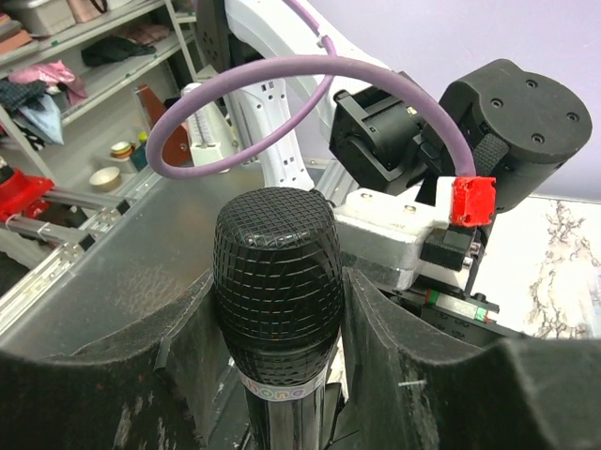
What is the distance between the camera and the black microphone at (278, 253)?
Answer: Around 10.0 centimeters.
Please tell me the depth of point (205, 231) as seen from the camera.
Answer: Maybe 76.0 centimeters.
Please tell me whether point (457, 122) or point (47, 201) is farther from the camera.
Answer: Point (47, 201) sits farther back.
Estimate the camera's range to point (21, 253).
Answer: That's 90.4 centimeters.
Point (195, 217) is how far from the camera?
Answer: Depth: 79.6 centimeters.
